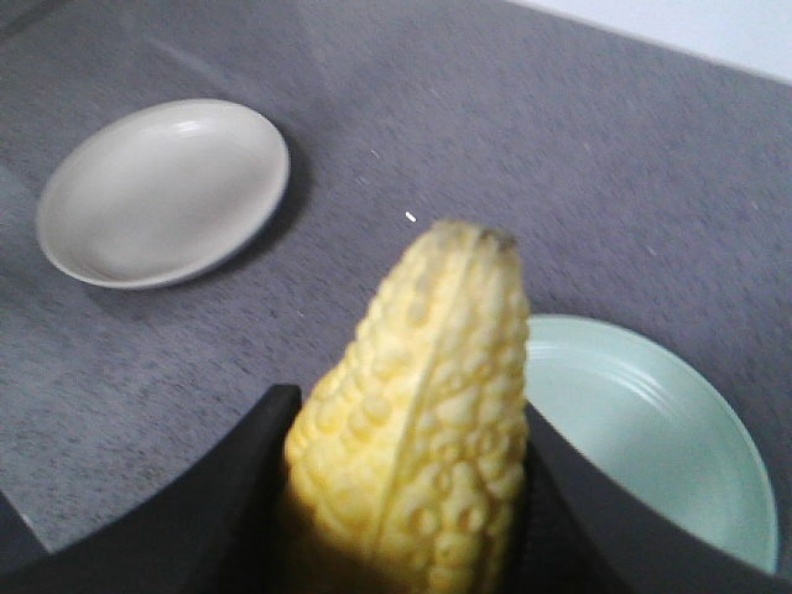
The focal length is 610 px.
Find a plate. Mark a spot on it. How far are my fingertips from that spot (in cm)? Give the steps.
Where the fingertips would meet: at (395, 429), depth ≈ 12.0 cm
Plate: at (166, 192), depth ≈ 50.8 cm
Forward = object depth - fingertip depth = 50.8 - 12.0 = 38.8 cm
Right of the fingertips ≈ -18.9 cm
Down from the fingertips ≈ -10.0 cm
Straight-line distance = sqrt(forward^2 + right^2 + down^2) = sqrt(38.8^2 + (-18.9)^2 + (-10.0)^2) = 44.3 cm
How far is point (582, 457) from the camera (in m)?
0.091
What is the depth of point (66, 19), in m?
0.709
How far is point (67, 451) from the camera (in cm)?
39.2
